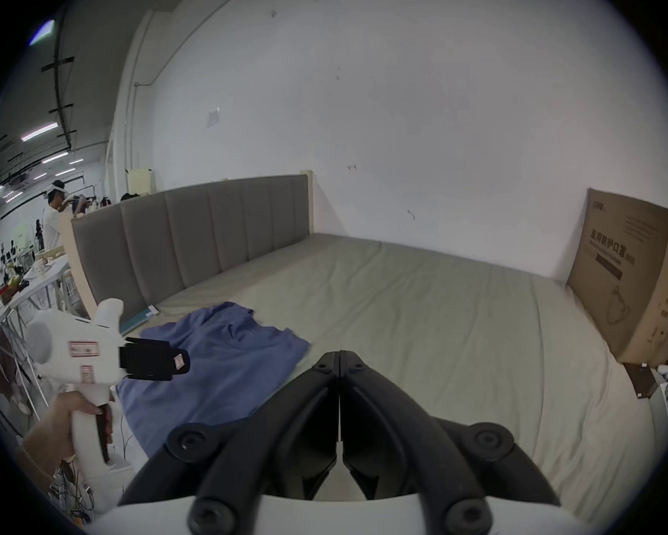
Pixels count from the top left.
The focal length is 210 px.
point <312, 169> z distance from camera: 46 in
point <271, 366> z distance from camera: 15 in
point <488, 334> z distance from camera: 17 in
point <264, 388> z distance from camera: 13 in
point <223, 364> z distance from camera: 15 in
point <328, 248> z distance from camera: 40 in
